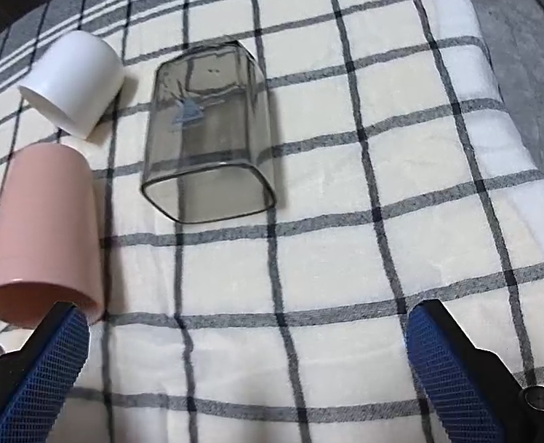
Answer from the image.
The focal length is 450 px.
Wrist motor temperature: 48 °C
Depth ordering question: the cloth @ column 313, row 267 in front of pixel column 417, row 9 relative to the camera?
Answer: yes
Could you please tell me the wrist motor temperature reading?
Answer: The wrist motor temperature is 48 °C.
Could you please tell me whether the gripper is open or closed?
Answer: The gripper is open.
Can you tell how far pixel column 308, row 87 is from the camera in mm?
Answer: About 283 mm from the camera.
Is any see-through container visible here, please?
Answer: Yes, there is.
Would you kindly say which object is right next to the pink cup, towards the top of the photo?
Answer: The white cup
